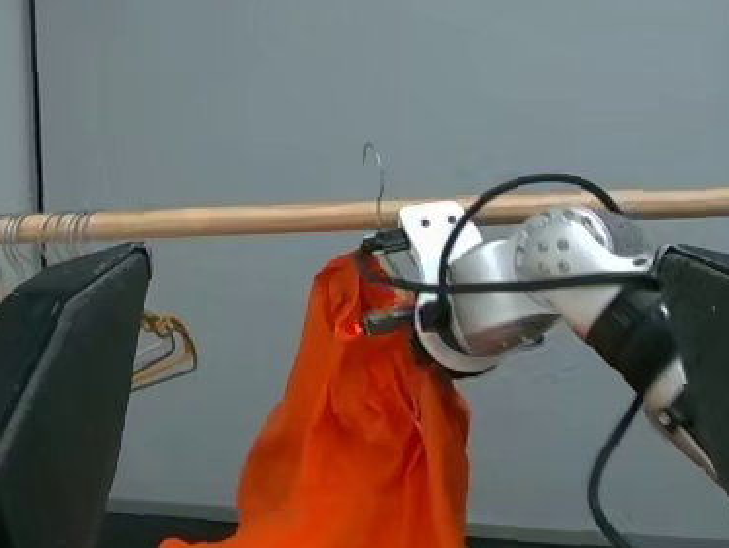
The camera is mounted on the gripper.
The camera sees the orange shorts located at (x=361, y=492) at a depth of 22.3 inches.
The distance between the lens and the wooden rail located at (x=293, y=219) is 26.5 inches.
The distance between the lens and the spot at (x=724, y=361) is 3.6 inches.
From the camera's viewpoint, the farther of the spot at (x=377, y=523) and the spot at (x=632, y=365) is the spot at (x=377, y=523).
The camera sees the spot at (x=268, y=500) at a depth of 24.9 inches.
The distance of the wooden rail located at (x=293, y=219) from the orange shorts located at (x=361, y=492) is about 9.4 inches.
